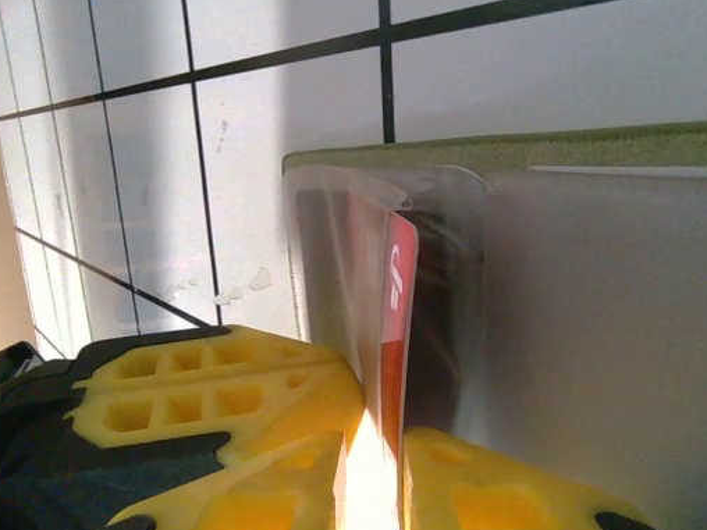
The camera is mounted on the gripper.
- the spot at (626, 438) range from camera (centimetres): 9.9
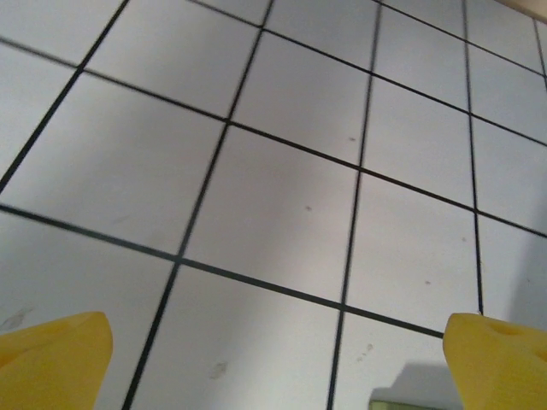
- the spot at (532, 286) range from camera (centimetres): 24.6
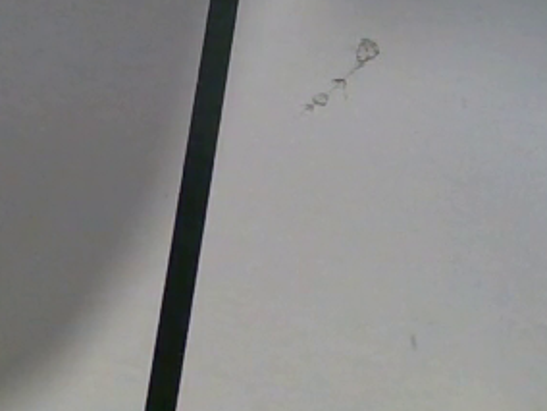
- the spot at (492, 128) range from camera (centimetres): 10.7
